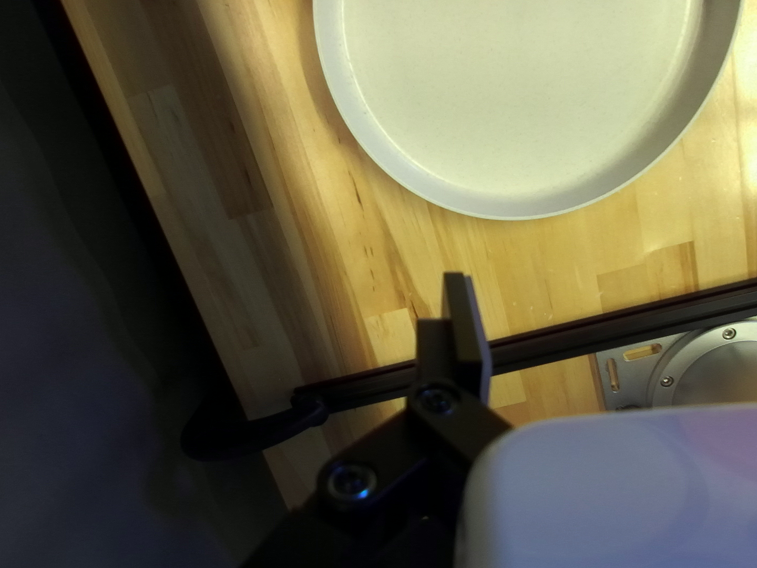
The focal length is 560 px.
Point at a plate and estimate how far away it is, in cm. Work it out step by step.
Position in the image: (516, 101)
Edges: (339, 109), (699, 109)
Span in pixels = 699 - 339 = 360 px
Real span ≈ 22.4 cm
Distance from the camera = focal length × real span / span in pixels = 560 × 22.4 / 360 = 34.8 cm
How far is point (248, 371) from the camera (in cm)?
44.4
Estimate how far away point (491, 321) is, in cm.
42.2
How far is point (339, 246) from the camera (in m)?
0.404
